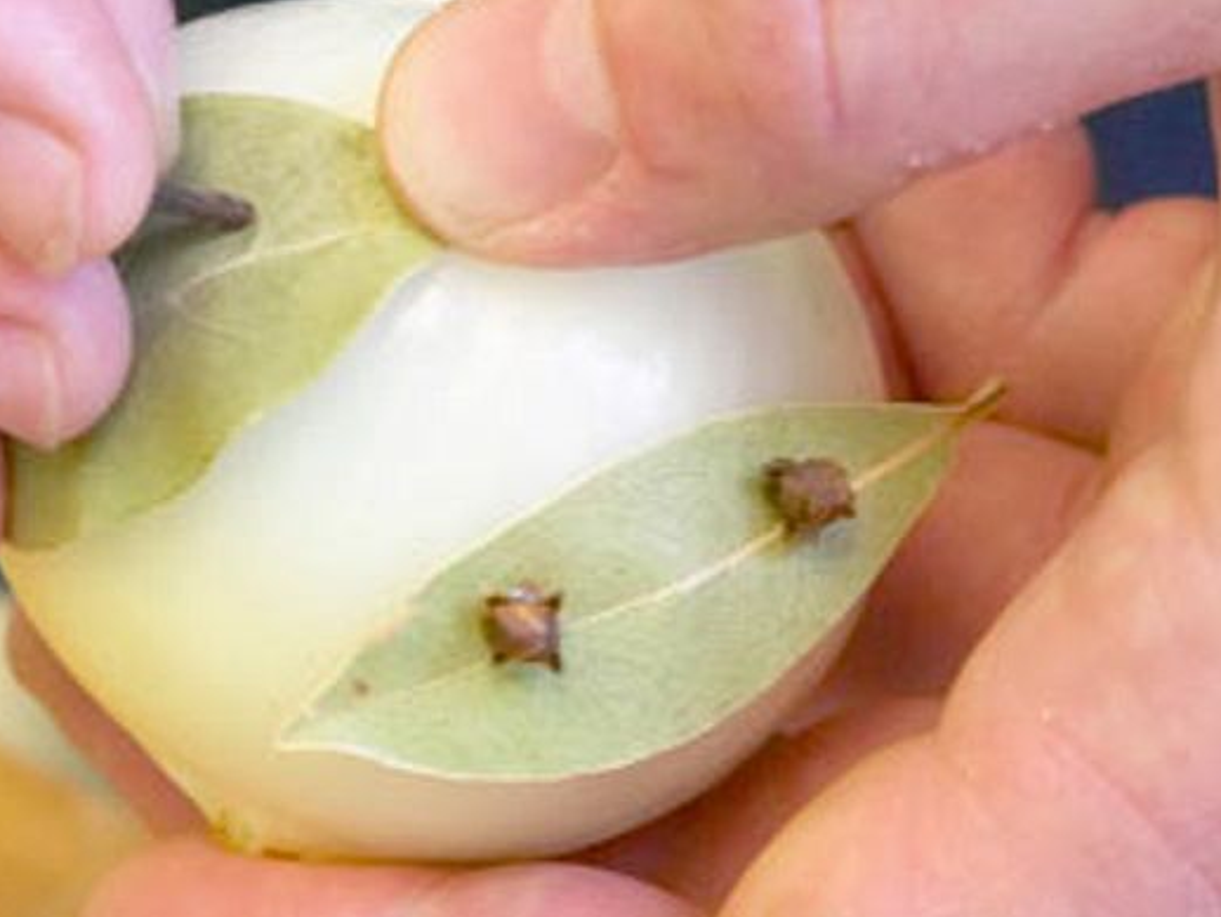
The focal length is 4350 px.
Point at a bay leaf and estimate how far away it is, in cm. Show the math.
Location: (637, 599)
Edge pixels: (286, 746), (993, 394)
Span in pixels = √((993 - 286)² + (746 - 394)²) = 790 px
Real span ≈ 5.3 cm
Depth = focal length · real span / span in pixels = 4350 · 5.3 / 790 = 29.2 cm
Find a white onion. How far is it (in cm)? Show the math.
Location: (418, 491)
Edge pixels: (187, 788), (807, 236)
Span in pixels = √((807 - 187)² + (788 - 236)²) = 830 px
Real span ≈ 5.7 cm
Depth = focal length · real span / span in pixels = 4350 · 5.7 / 830 = 29.9 cm
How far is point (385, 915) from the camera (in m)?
0.315
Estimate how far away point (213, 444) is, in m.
0.289
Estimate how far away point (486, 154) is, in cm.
28.3
